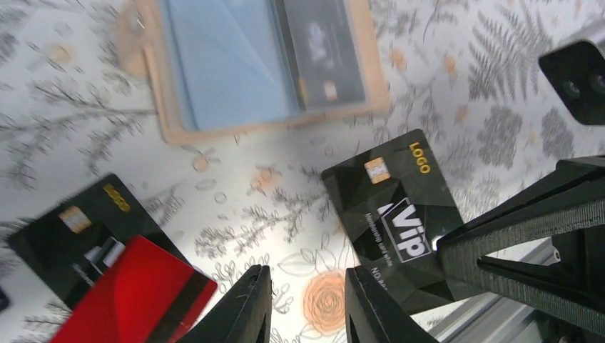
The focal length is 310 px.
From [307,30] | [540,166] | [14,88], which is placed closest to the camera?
[14,88]

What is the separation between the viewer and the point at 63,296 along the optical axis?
0.148 metres

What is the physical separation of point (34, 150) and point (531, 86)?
1.334 ft

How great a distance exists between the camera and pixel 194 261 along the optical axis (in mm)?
173

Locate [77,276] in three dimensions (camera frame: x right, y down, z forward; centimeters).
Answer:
(-11.2, 5.2, 15.1)

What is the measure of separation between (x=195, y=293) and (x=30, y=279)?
76 mm

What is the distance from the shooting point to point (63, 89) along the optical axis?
15.6 centimetres

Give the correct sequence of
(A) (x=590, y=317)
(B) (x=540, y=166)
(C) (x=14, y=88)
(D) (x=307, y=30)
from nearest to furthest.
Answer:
(A) (x=590, y=317), (C) (x=14, y=88), (D) (x=307, y=30), (B) (x=540, y=166)

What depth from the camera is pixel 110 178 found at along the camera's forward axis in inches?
6.33

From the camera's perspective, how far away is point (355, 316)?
0.080 meters

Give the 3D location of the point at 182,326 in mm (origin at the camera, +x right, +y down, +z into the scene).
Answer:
(-66, 84, 166)

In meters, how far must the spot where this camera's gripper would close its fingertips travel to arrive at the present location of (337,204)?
0.063

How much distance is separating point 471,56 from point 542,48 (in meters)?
0.114

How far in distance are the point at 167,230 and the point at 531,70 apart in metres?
0.369

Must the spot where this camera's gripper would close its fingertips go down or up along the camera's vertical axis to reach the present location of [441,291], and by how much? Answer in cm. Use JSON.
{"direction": "down", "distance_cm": 2.5}

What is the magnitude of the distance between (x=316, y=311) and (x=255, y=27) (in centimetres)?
18.3

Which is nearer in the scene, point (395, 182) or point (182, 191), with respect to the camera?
point (395, 182)

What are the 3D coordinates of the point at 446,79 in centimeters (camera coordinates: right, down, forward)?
(12.3, -7.8, 26.5)

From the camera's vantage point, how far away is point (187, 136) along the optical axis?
17.8 centimetres

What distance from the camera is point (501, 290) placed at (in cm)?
13.7

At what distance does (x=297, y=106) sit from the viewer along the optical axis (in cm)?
19.6

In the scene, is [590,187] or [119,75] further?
[119,75]

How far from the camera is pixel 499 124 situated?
28.7cm

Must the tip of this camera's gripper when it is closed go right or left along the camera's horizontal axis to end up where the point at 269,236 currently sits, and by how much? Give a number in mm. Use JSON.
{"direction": "left", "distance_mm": 23}

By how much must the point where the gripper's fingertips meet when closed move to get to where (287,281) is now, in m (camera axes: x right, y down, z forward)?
(-0.012, 0.035, 0.098)

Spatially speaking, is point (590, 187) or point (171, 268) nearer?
point (590, 187)

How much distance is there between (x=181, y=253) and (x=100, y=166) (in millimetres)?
62
